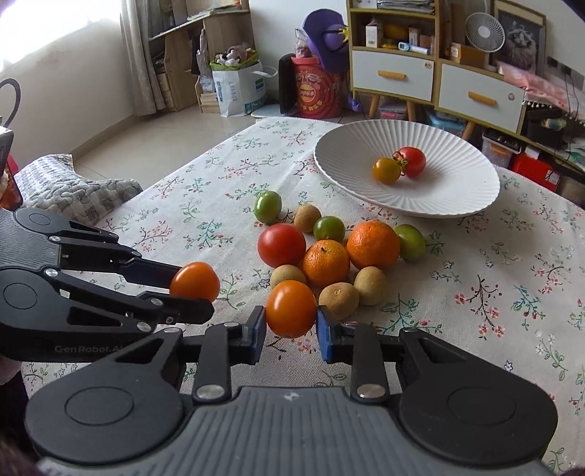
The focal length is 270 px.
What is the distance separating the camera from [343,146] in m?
0.302

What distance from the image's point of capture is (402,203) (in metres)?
0.229

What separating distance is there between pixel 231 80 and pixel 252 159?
4.162ft

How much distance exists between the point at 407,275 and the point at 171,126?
6.041 ft

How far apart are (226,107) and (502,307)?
167.1 centimetres

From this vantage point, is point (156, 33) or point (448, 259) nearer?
point (448, 259)

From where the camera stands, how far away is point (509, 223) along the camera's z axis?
0.230 m

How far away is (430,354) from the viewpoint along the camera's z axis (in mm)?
75

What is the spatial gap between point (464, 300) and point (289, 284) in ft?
0.471

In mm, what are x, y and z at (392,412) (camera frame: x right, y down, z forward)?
(22, 36, 49)

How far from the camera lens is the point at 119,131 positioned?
175.4 cm

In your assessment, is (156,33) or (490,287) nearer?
(490,287)

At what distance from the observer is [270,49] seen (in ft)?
4.436

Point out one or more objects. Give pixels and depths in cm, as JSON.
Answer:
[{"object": "bench", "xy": [475, 293], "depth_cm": 18.2}]

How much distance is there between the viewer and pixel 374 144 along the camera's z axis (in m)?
0.315

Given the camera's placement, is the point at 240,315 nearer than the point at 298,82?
Yes

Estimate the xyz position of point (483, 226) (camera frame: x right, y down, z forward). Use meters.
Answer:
(0.202, -0.024, 0.232)

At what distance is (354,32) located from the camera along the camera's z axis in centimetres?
86.4
